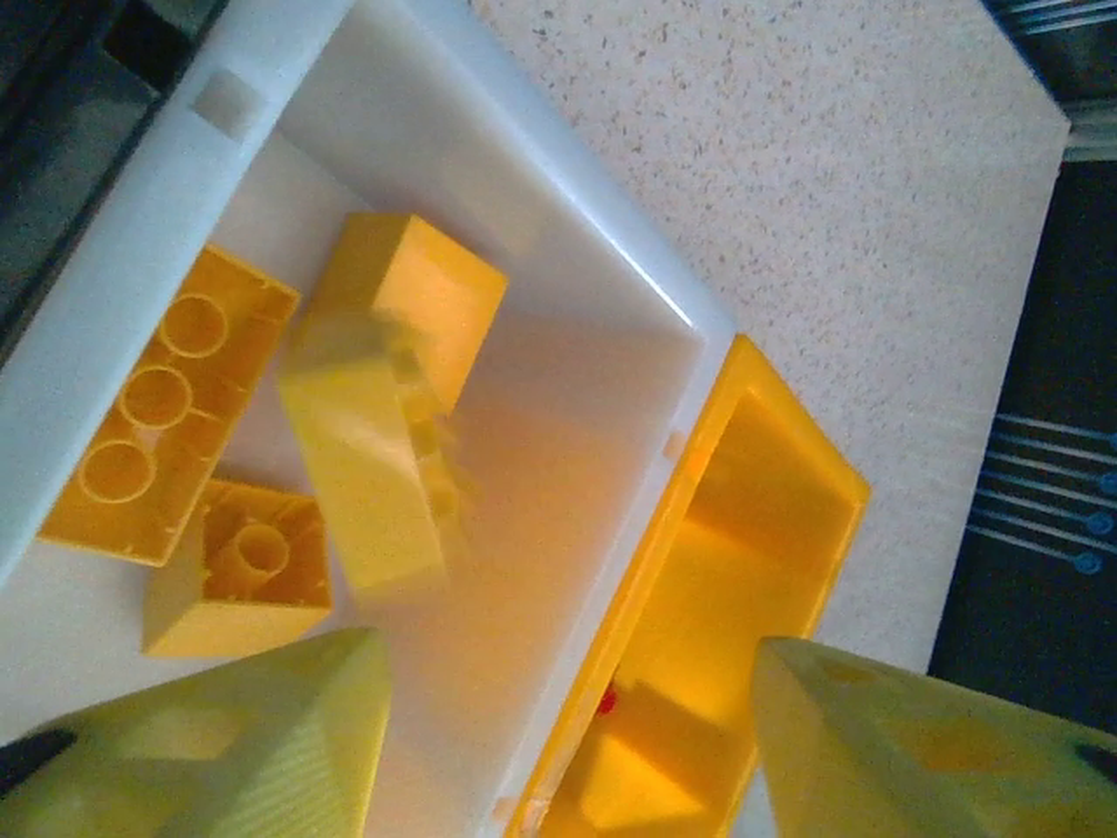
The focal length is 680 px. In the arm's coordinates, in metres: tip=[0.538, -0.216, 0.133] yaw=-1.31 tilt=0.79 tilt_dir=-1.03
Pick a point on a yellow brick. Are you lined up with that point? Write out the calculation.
Yellow brick: pixel (370, 468)
Going straight down, the gripper lands at: (320, 505)
Error right in the image ~ 0.009 m
Error up in the image ~ 0.007 m
Image right, in the arm's axes = (cos(yaw), sin(yaw)) = (cos(-1.31), sin(-1.31)) = (0.258, -0.966)
Image up, in the arm's axes = (-sin(yaw), cos(yaw)) = (0.966, 0.258)
Move = error right * image right + error up * image up = 0.009 * (0.258, -0.966) + 0.007 * (0.966, 0.258) = (0.009, -0.007) m
Goal = tip + move = (0.538, -0.216) + (0.009, -0.007) = (0.547, -0.223) m
Length of the move = sqrt(0.009**2 + (-0.007)**2) = 0.011 m
Lined up (within 0.02 m)? 0.011 < 0.02, so yes
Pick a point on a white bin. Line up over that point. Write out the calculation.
White bin: pixel (576, 210)
Going straight down, the gripper lands at: (320, 505)
Error right in the image ~ 0.037 m
Error up in the image ~ 0.061 m
Image right, in the arm's axes = (cos(yaw), sin(yaw)) = (cos(-1.31), sin(-1.31)) = (0.258, -0.966)
Image up, in the arm's axes = (-sin(yaw), cos(yaw)) = (0.966, 0.258)
Move = error right * image right + error up * image up = 0.037 * (0.258, -0.966) + 0.061 * (0.966, 0.258) = (0.068, -0.020) m
Goal = tip + move = (0.538, -0.216) + (0.068, -0.020) = (0.606, -0.236) m
Length of the move = sqrt(0.068**2 + (-0.020)**2) = 0.071 m
Lined up before the move (within 0.02 m)? 0.071 >= 0.02, so no
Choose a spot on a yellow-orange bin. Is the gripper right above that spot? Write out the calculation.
Yellow-orange bin: pixel (768, 524)
Going straight down, the gripper lands at: (320, 505)
Error right in the image ~ 0.168 m
Error up in the image ~ -0.053 m
Image right, in the arm's axes = (cos(yaw), sin(yaw)) = (cos(-1.31), sin(-1.31)) = (0.258, -0.966)
Image up, in the arm's axes = (-sin(yaw), cos(yaw)) = (0.966, 0.258)
Move = error right * image right + error up * image up = 0.168 * (0.258, -0.966) + (-0.053) * (0.966, 0.258) = (-0.008, -0.176) m
Goal = tip + move = (0.538, -0.216) + (-0.008, -0.176) = (0.530, -0.392) m
Length of the move = sqrt((-0.008)**2 + (-0.176)**2) = 0.176 m
Lined up (within 0.02 m)? 0.176 >= 0.02, so no
